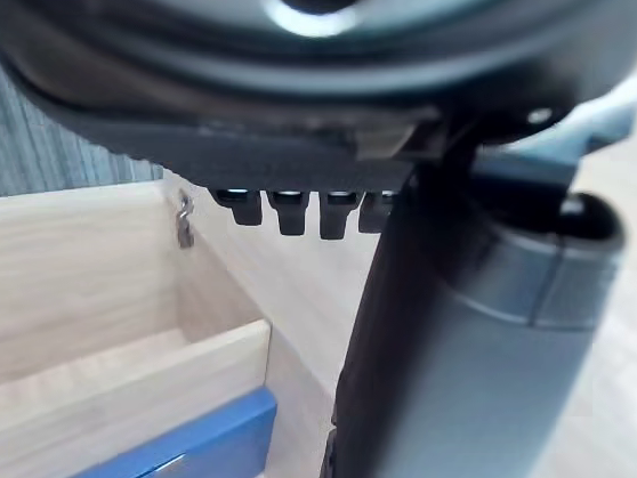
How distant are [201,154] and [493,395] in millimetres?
61

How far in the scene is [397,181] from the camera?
7.1 cm

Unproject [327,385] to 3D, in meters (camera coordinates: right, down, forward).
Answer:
(0.008, 0.150, 0.337)

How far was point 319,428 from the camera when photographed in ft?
1.197

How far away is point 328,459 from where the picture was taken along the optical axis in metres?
0.068

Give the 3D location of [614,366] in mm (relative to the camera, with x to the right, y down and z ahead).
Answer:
(160, 69, 180)

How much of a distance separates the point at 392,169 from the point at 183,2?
0.126 ft

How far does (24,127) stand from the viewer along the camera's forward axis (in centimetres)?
54.1

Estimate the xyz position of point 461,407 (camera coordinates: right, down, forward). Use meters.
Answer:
(0.021, 0.024, 0.047)

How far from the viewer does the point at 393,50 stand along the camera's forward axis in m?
0.041

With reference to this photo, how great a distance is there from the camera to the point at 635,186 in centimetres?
17.5

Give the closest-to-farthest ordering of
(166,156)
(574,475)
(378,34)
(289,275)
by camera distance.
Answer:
1. (378,34)
2. (166,156)
3. (574,475)
4. (289,275)

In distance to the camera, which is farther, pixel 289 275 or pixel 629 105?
pixel 289 275

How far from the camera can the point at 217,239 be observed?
1.616 feet

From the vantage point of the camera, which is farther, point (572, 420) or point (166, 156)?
point (572, 420)

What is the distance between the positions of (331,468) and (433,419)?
31 millimetres

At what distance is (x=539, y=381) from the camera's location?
0.149 ft

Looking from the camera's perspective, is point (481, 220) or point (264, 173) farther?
point (264, 173)

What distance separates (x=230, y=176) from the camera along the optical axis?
0.258 feet

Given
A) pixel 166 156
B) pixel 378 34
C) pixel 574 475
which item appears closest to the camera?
pixel 378 34

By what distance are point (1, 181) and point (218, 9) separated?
2.353 feet

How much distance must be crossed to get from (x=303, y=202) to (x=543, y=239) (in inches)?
4.26

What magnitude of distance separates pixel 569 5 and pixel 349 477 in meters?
0.074
